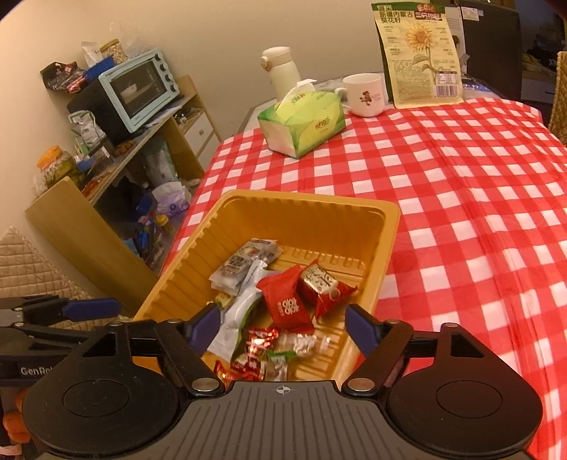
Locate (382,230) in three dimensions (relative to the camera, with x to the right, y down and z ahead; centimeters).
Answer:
(8.6, -1.2, 21.7)

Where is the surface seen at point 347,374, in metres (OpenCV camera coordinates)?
(0.041, 0.082, 0.151)

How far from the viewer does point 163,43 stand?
91.6 centimetres

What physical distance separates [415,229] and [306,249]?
133mm

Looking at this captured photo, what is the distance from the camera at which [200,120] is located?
1.185 m

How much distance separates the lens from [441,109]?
450mm

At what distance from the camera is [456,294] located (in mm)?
217

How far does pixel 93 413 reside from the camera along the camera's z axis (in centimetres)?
3.8

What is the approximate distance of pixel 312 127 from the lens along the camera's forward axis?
0.425 metres

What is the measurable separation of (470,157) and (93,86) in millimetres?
1161

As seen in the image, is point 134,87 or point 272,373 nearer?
point 272,373

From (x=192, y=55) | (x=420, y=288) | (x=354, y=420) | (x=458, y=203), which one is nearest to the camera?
(x=354, y=420)

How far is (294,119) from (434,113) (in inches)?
12.21

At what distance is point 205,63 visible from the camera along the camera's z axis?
1030 mm

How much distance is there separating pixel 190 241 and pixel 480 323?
1.034 feet

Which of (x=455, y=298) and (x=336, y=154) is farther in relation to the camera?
(x=336, y=154)

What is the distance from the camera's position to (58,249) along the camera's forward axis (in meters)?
0.740

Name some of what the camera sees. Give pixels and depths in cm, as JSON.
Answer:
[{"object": "checked tablecloth", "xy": [460, 197], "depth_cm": 28.6}, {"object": "white mug", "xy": [365, 94], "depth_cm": 44.8}, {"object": "red snack packet", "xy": [287, 306], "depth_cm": 23.4}, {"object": "green tissue box", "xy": [303, 126], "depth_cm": 41.6}, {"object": "sunflower seed bag", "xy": [419, 53], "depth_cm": 41.1}, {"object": "white flask", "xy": [279, 71], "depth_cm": 47.1}]
